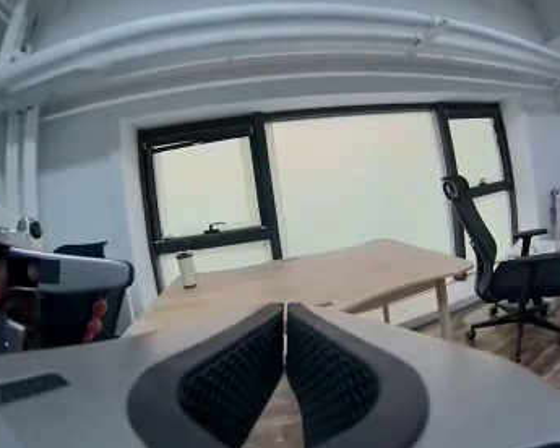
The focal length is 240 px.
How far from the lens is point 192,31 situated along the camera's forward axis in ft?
2.910

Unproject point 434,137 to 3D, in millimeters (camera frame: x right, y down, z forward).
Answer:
(1393, -754, 1884)

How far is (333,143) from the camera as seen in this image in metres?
1.788

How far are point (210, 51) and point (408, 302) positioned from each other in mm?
2267

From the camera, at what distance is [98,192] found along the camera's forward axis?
1.359 m

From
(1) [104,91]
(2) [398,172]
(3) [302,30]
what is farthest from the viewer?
(2) [398,172]

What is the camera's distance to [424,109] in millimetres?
1814

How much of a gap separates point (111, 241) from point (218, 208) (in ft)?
2.462

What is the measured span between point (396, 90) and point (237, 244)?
1605 millimetres

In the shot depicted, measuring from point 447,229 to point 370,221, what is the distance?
0.817 m

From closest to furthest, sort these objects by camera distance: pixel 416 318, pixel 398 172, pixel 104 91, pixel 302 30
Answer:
1. pixel 302 30
2. pixel 104 91
3. pixel 416 318
4. pixel 398 172

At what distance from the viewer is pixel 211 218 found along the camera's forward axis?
1762 mm

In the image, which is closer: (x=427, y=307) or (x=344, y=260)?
(x=344, y=260)

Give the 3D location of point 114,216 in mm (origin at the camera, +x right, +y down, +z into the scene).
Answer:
(-1032, -22, 1384)

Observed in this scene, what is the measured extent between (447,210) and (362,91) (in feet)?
4.411

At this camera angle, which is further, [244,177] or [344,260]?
[244,177]

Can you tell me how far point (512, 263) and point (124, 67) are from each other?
261.9 centimetres

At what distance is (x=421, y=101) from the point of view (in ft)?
5.731

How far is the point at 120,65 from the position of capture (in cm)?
102.2

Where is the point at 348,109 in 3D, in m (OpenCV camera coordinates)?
(0.530, -0.883, 1.728)

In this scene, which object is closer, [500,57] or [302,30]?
[302,30]

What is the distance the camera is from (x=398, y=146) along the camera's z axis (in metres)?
1.852

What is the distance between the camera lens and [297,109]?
1680mm
